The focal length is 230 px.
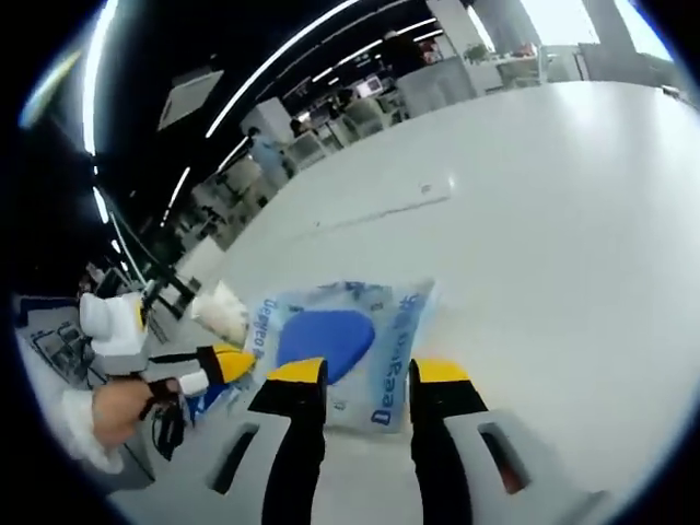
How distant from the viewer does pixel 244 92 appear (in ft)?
10.584

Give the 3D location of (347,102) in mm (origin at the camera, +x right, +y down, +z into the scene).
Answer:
(-178, -1774, 2235)

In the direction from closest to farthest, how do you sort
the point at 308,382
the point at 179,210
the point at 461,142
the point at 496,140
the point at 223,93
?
1. the point at 308,382
2. the point at 496,140
3. the point at 461,142
4. the point at 223,93
5. the point at 179,210

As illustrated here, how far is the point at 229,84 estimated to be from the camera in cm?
264.4

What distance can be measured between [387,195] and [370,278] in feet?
0.539

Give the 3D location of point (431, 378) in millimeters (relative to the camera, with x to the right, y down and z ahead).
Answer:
(28, 51, 83)

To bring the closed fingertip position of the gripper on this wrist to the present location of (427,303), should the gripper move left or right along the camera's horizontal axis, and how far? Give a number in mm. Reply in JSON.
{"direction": "right", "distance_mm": 27}

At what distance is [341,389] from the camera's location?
140 millimetres

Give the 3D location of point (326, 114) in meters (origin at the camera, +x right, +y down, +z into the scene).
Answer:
(-0.542, -2.125, 2.963)

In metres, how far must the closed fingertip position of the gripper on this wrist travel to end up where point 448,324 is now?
0.056

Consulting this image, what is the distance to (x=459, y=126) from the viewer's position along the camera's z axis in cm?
42.8

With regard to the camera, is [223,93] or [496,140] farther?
[223,93]

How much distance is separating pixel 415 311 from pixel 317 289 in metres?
0.142

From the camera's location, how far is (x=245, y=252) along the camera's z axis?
1.841 ft

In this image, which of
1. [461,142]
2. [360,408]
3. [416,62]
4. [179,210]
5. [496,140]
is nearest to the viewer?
[360,408]

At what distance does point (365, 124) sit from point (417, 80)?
1.483 m

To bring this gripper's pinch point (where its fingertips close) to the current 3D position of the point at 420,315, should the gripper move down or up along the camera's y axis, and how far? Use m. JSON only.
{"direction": "up", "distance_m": 0.021}

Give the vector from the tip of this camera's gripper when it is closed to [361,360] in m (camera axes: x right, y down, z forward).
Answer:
(-0.012, 0.018, 0.025)

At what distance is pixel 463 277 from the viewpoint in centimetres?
17.2

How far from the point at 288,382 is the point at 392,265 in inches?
6.45

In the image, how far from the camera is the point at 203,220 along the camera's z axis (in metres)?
4.250

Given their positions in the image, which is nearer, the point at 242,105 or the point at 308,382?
the point at 308,382

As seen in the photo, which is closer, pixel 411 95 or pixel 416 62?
pixel 411 95

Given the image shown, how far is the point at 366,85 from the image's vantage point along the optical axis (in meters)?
2.598

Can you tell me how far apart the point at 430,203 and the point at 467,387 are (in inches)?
9.08

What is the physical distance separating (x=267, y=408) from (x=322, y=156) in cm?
299.4

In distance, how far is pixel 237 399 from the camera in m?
0.194
